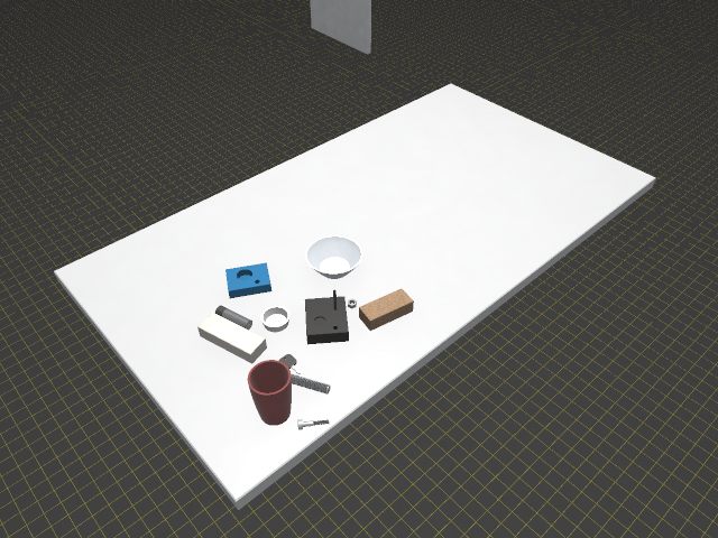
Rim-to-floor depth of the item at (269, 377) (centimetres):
9.0 centimetres
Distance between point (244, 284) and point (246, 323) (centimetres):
10.0 centimetres
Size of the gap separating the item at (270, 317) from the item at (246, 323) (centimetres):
1.6 centimetres
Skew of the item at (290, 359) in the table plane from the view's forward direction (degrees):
42°
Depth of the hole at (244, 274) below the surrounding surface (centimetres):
1.5 centimetres
